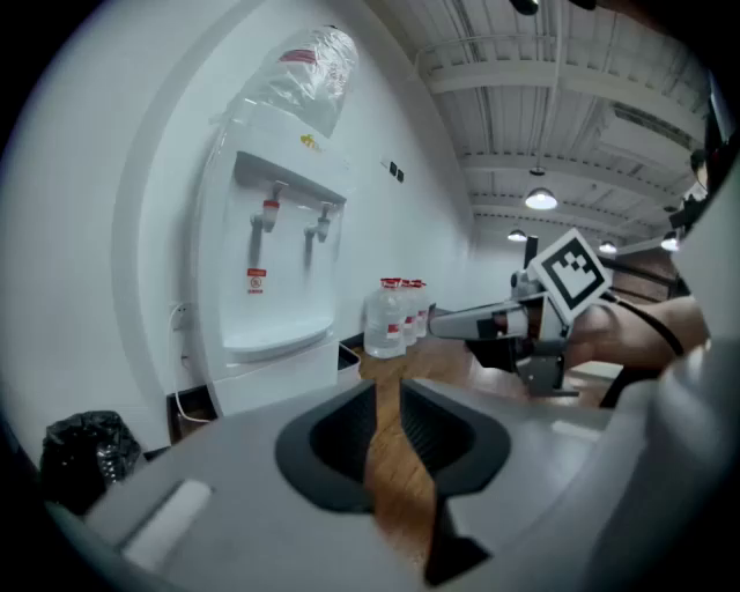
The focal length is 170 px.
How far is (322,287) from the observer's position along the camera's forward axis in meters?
0.385

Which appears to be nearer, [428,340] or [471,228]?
[428,340]

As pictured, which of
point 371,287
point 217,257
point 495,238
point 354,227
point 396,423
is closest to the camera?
point 217,257

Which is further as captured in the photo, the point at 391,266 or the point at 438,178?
the point at 438,178

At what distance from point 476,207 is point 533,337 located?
4.835 m

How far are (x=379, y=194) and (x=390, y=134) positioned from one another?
20.75 inches

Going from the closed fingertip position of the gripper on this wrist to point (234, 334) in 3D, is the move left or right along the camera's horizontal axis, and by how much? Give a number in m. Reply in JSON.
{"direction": "left", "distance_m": 0.236}

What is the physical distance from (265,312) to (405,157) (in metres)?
1.591

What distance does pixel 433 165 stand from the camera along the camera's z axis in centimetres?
167.6

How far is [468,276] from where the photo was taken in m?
4.075

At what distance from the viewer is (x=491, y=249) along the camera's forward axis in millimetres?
3859

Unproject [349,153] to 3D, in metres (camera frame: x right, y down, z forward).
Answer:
(-0.135, -0.781, 0.815)

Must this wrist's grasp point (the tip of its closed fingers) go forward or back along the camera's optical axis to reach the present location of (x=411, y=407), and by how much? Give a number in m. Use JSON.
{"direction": "back", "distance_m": 0.021}

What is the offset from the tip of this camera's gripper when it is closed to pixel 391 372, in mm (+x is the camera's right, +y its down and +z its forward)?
(88, 387, 787)

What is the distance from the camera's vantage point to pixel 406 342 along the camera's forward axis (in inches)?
47.64

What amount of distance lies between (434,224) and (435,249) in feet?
1.004

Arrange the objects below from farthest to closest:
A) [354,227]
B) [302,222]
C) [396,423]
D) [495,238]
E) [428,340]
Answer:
[495,238] → [428,340] → [354,227] → [396,423] → [302,222]

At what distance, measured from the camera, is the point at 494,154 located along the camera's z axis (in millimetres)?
2068

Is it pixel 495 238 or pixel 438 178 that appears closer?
pixel 438 178

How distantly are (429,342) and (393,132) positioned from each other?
66.95 inches

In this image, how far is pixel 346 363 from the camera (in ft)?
2.373

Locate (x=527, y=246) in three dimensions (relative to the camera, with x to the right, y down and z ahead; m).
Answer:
(1.799, -0.535, 1.607)

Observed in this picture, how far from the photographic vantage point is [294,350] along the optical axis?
308 mm

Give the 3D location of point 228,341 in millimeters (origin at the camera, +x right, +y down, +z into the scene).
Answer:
(-221, 75, 214)

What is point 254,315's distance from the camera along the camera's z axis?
10.54 inches

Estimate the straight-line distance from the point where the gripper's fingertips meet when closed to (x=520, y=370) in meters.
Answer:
0.149

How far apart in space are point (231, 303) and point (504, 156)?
3.678 metres
